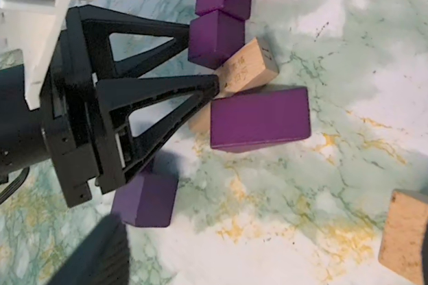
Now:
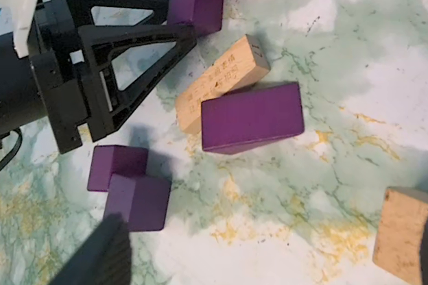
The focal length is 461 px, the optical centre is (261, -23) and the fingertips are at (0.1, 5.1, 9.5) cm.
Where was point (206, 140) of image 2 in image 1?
[214, 139]
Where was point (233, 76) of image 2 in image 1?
[242, 77]
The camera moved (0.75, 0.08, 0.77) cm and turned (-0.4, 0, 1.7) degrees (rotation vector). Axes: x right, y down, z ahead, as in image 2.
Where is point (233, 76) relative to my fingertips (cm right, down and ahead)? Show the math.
In image 1: (242, 77)
Lens distortion: small
Without the rotation = (242, 77) rotated by (0.4, 0, -1.7) degrees = (245, 74)
Shift in x = 245 - 233 = 12 px
Pixels from centre = 245 - 261 = -16 px
Depth = (focal length * move right - pixels from centre * move ahead) / shift = (461 * 0.75 - (-16) * 0.77) / 12 = (345.75 - (-12.32)) / 12 = 358.07 / 12 = 29.8 cm
Right of the camera ≈ -1.8 cm
Down from the camera ≈ 6.0 cm
From the fingertips = (right, down, depth) - fingertips = (-1.8, 6.0, 29.8) - (0.1, 5.1, 9.5) = (-1.9, 0.9, 20.3) cm
Between the fingers? no
